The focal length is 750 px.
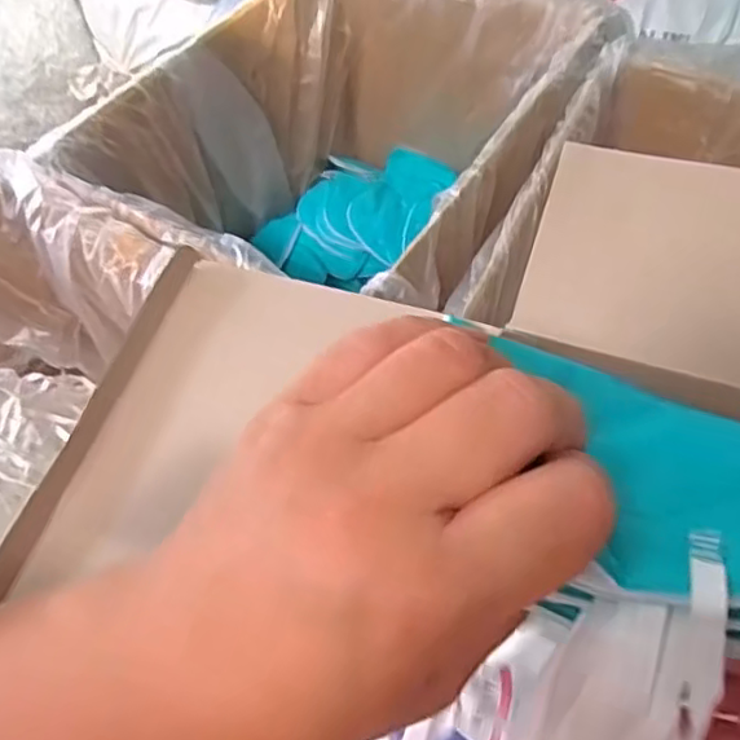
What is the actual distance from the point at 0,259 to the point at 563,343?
621 mm

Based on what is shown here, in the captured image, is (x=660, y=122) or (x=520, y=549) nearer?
(x=520, y=549)

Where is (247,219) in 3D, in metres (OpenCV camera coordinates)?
(-0.186, -0.230, 1.145)

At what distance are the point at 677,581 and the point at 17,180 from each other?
77.4 cm

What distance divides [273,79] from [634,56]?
19.86 inches

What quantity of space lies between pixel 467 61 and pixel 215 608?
1.041 m

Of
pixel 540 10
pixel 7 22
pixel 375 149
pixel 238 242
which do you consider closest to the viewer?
pixel 238 242

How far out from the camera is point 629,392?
9.76 inches

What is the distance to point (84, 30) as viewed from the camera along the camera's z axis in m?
1.635

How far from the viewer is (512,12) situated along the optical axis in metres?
0.966

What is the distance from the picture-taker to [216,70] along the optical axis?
0.962 meters

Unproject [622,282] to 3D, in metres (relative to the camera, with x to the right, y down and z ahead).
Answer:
(0.123, -0.042, 0.360)

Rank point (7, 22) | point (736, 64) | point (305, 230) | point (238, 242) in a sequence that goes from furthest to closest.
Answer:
1. point (7, 22)
2. point (305, 230)
3. point (736, 64)
4. point (238, 242)

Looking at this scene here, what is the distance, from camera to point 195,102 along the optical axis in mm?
948

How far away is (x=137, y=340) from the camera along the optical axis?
1.378 feet

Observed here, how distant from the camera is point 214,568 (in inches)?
6.85

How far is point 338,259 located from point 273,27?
0.324 m

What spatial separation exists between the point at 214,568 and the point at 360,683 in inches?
1.72

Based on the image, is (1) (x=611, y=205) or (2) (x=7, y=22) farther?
(2) (x=7, y=22)

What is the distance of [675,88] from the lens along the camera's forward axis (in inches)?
33.00

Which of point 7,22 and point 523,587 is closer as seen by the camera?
point 523,587

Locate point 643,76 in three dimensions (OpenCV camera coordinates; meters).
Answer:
(0.312, -0.334, 0.843)

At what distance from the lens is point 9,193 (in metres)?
0.771
